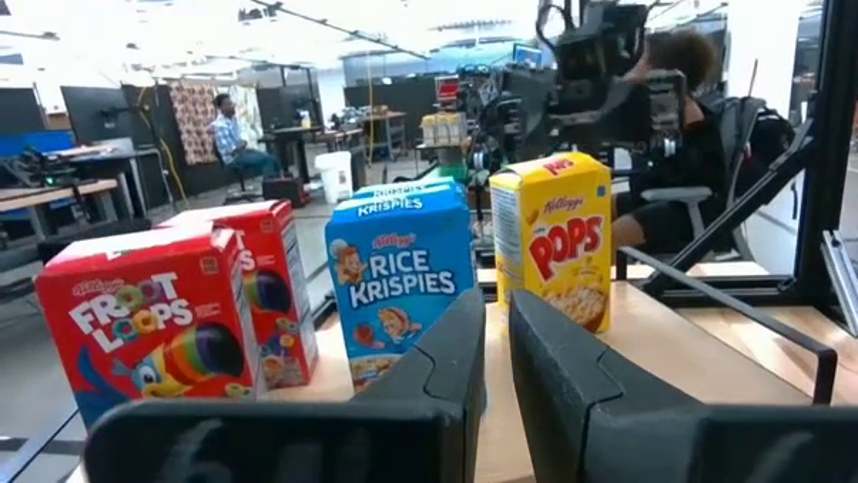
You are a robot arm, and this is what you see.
Query: Left or right: which lateral move takes the gripper away from the blue cereal box @ (396, 234)?
Result: right
Query: Would the yellow cereal box @ (552, 190) be too far away for the gripper fingertips to reach if they can move at most 270 mm in a straight line? True or false?
Result: false
Query: Toward the yellow cereal box @ (552, 190): must the red box @ (140, 291) shift left or right in the frame?
Result: right
Query: quick depth q: does the red box @ (140, 291) need to go farther from the cam or closer to the cam to get to the yellow cereal box @ (552, 190)?
Result: farther
